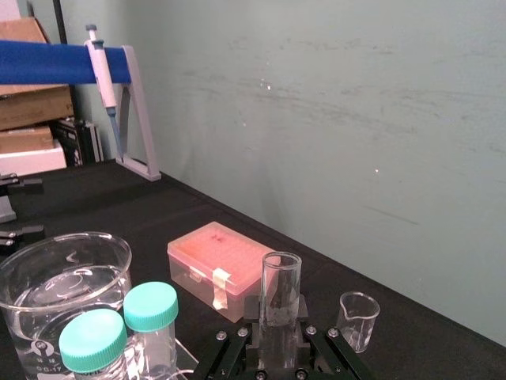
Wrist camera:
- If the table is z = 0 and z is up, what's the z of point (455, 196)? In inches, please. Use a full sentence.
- Point (455, 196) is 2 inches above the table.
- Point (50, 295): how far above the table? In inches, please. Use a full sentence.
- Measured up from the table, point (50, 295) is at 4 inches.
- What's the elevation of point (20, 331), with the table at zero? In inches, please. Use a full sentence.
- Point (20, 331) is 4 inches above the table.
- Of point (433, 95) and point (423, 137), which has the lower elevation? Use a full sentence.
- The one that's lower is point (423, 137).
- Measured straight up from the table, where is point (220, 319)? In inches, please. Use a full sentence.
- Point (220, 319) is 0 inches above the table.
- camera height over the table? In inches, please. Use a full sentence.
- The lens's height over the table is 11 inches.
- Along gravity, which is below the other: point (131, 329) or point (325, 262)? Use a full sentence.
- The one that's lower is point (325, 262).
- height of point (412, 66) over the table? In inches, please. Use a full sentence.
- Relative to the table, the height of point (412, 66) is 10 inches.
